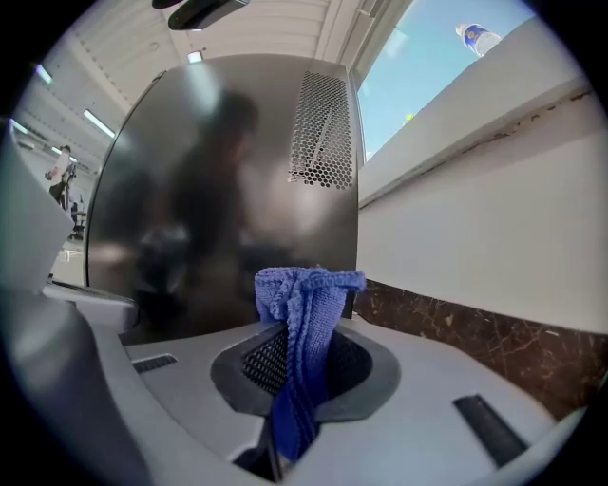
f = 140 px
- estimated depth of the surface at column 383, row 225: 312 millimetres
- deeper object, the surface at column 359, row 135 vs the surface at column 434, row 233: the surface at column 359, row 135
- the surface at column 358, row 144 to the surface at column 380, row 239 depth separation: 703 millimetres
